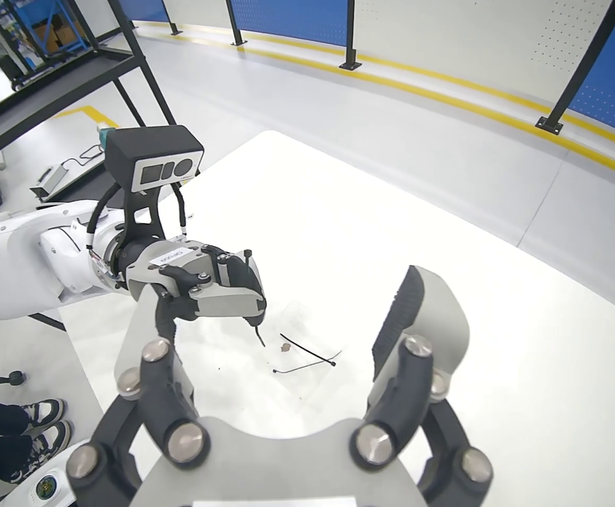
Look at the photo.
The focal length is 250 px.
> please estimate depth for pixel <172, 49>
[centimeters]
Maybe 260 centimetres.
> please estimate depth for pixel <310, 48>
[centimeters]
Maybe 223 centimetres.
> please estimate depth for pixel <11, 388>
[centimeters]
Maybe 74 centimetres.
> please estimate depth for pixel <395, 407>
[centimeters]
Maybe 7 centimetres.
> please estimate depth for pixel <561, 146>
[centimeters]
Maybe 144 centimetres.
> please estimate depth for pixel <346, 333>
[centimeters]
Maybe 35 centimetres.
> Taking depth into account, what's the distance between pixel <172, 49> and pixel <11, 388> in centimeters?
About 332 centimetres.
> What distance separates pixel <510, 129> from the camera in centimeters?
Maybe 154 centimetres.
